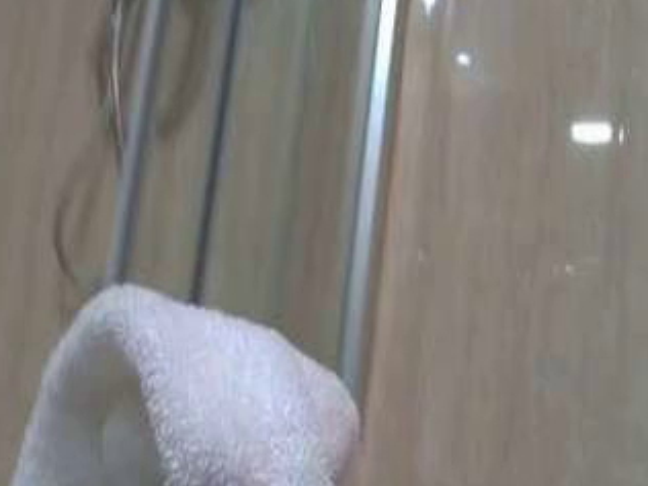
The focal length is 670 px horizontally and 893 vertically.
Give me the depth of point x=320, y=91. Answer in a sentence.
Measured from the camera, point x=320, y=91 is 40.8 in away.
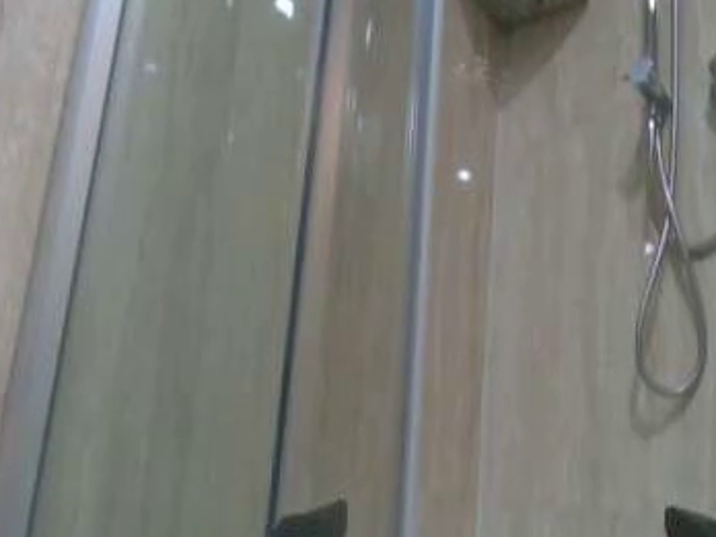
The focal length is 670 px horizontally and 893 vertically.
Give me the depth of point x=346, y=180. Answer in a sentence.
Measured from the camera, point x=346, y=180 is 21.1 in away.
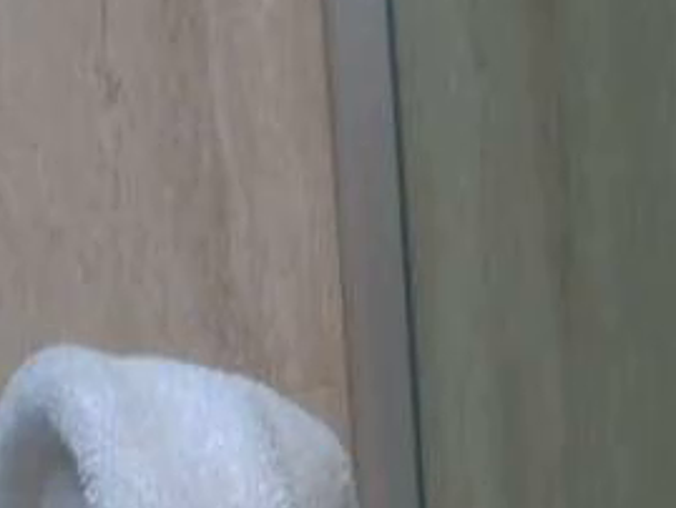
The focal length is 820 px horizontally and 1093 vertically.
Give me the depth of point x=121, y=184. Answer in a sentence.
Measured from the camera, point x=121, y=184 is 19.7 in away.
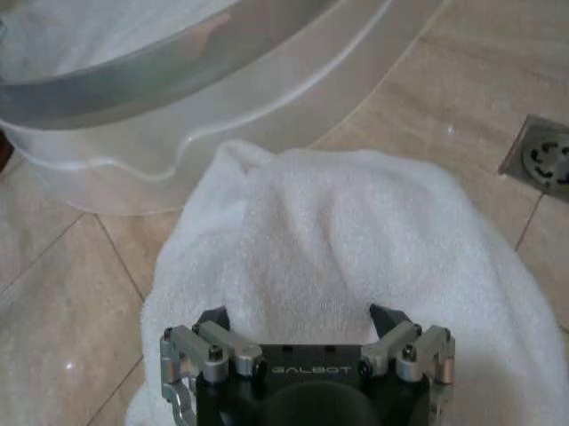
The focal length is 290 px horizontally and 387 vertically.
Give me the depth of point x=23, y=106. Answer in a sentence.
Measured from the camera, point x=23, y=106 is 18.0 in away.
